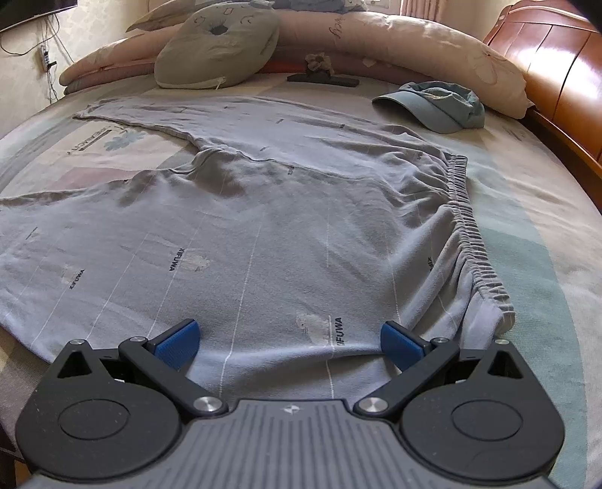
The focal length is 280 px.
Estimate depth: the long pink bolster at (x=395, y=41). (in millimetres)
Approximately 518 mm.
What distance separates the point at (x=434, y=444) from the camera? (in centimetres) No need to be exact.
Approximately 4 cm.
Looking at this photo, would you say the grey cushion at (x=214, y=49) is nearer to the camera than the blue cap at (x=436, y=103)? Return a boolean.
False
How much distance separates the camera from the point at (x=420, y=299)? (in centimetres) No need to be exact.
Approximately 15 cm.
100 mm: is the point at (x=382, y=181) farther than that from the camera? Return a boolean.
True
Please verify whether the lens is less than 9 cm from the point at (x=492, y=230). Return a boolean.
False
